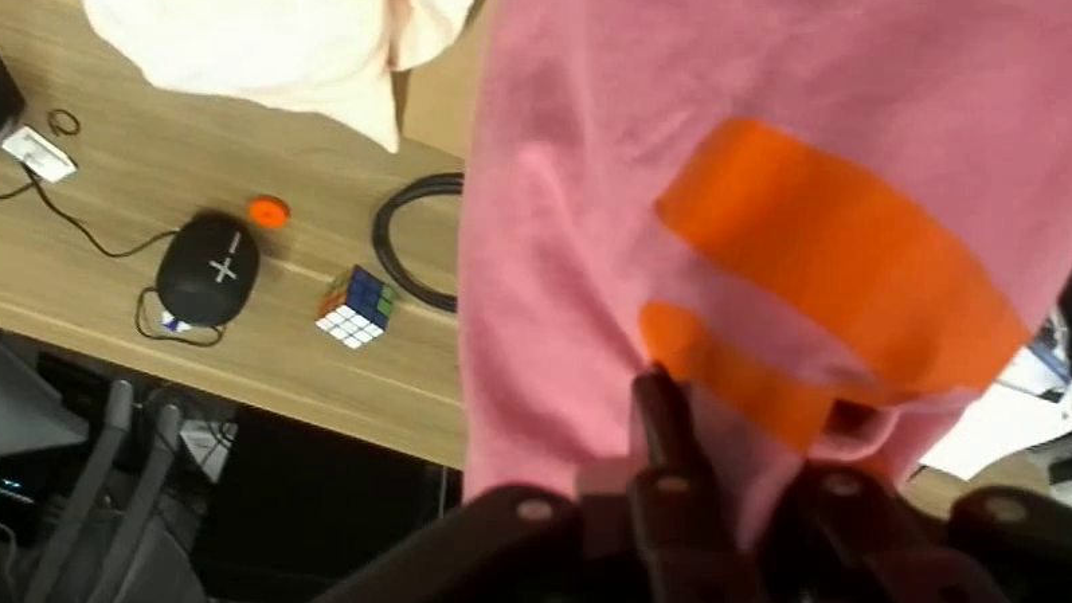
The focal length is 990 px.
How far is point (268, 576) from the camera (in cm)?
248.2
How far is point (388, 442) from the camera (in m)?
1.405
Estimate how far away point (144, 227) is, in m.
1.105
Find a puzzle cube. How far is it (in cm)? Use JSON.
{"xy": [353, 312], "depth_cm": 107.9}
